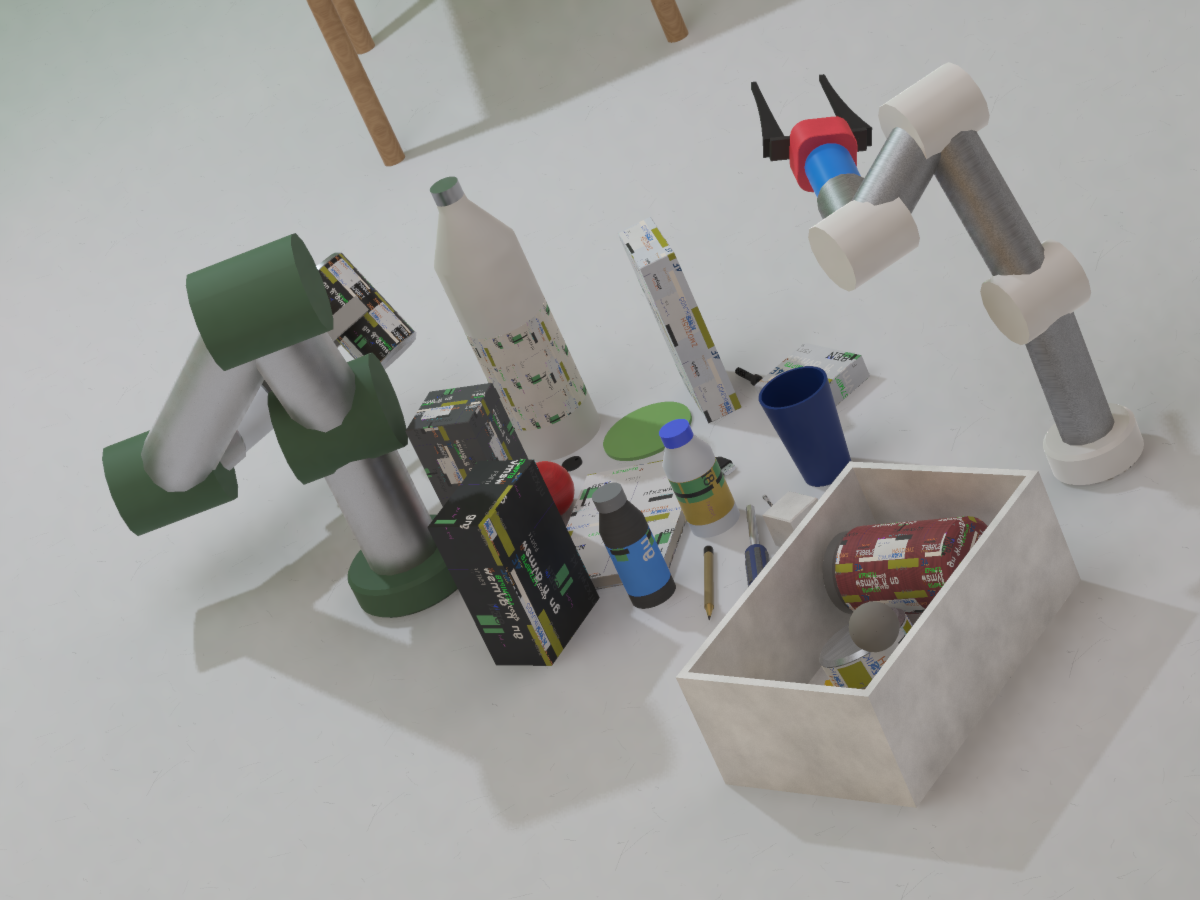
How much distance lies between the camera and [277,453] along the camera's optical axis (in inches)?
153.95

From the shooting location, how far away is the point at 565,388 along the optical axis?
3639mm

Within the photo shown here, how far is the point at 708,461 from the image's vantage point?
3.40m

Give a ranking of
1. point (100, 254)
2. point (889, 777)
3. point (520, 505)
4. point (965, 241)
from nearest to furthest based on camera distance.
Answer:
point (889, 777) → point (520, 505) → point (965, 241) → point (100, 254)

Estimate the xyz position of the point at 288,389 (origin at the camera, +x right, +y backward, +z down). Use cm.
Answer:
(-29.3, -337.9, -5.7)

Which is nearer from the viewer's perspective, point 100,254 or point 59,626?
point 59,626

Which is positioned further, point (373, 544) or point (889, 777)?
point (373, 544)

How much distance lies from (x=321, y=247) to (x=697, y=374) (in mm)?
858

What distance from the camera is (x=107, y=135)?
4.86m

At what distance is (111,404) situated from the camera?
416.9cm

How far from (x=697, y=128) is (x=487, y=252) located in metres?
0.69

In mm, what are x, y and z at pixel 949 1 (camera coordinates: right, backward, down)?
(408, -4202, -524)

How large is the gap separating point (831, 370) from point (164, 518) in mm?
686

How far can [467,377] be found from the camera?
388.8cm

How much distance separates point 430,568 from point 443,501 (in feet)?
0.26

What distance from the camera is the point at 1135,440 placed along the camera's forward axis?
10.664 feet

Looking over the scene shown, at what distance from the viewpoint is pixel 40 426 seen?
419.3 cm
